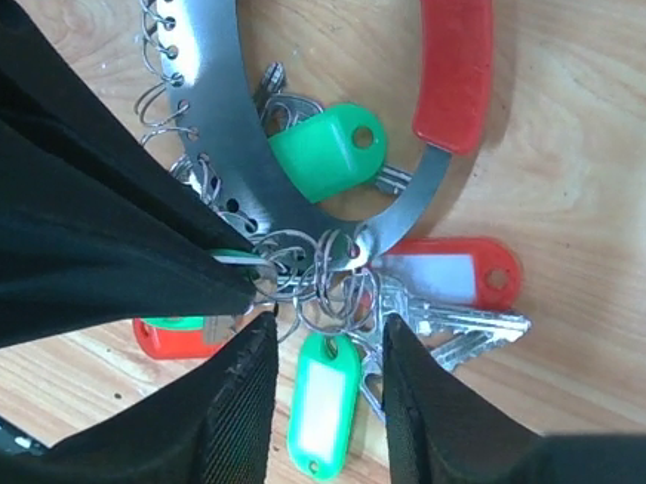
1. Does the green-capped key at pixel [326, 382] lie closer than 24 millimetres to the tips of the claw?
No.
2. Quick one: depth of the red-capped key at pixel [458, 271]? (in millimeters)
173 millimetres.
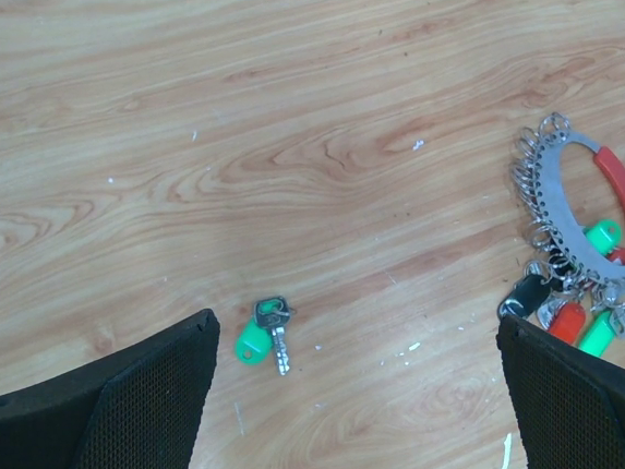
3. Does the red-capped key at pixel [569, 319] lie closer than 100 millimetres to the tips of the claw?
No.
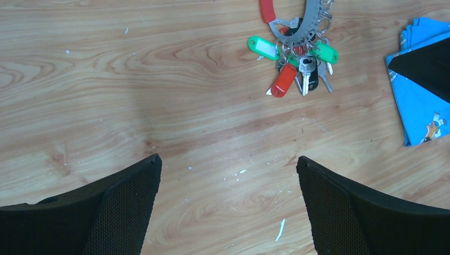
4. Does the green-capped key at pixel [325, 53] lie closer than 200 millimetres to the tips of the claw?
No.
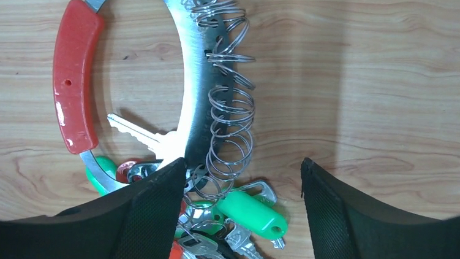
5. Does the coil at pixel [233, 116] lie closer than 37 millimetres to the tips of the claw?
Yes.
